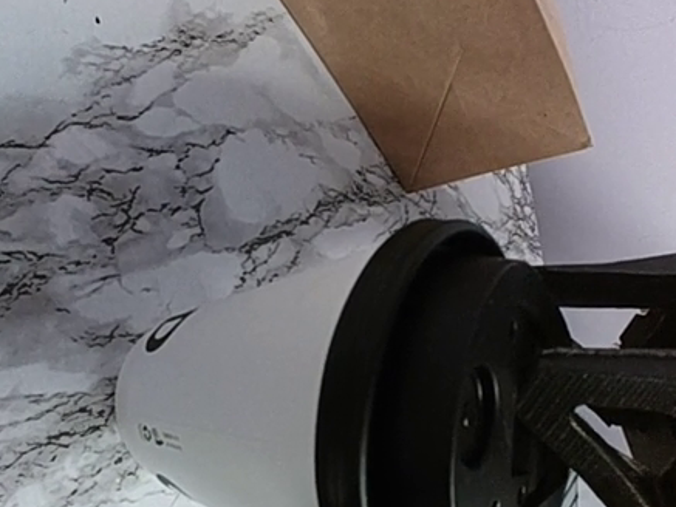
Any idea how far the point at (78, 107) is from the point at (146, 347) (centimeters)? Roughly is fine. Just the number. 9
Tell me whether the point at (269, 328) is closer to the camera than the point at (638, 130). yes
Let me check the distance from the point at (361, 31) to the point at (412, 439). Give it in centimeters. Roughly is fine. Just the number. 23
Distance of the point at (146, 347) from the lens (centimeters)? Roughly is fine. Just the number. 15
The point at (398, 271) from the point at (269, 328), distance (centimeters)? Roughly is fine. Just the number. 3
